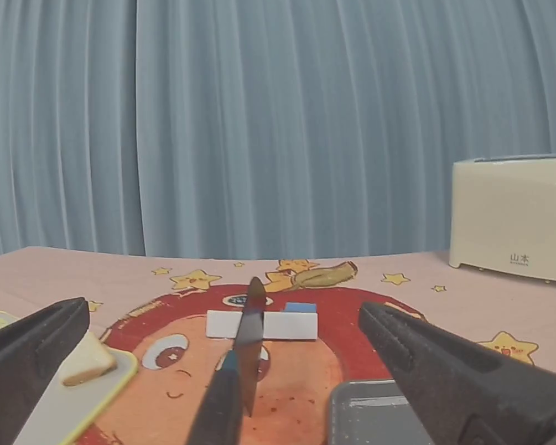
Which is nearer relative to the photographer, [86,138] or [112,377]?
[112,377]

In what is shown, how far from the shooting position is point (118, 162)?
100.9 centimetres

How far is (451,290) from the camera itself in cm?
36.5

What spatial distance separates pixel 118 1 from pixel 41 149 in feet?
2.673

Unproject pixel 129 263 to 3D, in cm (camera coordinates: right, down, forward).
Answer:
(-28.4, 8.8, 52.0)

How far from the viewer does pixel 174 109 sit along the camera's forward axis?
98.8 cm

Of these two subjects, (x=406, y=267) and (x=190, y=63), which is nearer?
(x=406, y=267)

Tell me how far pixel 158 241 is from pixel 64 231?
1.729 feet

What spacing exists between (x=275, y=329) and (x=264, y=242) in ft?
2.488

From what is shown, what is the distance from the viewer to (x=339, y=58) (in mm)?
882

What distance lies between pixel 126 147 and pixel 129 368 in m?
0.995

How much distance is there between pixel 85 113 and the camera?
986mm

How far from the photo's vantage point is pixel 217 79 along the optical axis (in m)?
0.968

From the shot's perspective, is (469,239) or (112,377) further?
(469,239)

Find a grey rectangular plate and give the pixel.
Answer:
[385, 430]

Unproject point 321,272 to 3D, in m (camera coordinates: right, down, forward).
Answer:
(0.070, 0.080, 0.475)

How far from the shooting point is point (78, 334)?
8.4 cm

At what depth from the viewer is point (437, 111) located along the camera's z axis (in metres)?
0.906

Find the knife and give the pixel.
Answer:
[226,403]
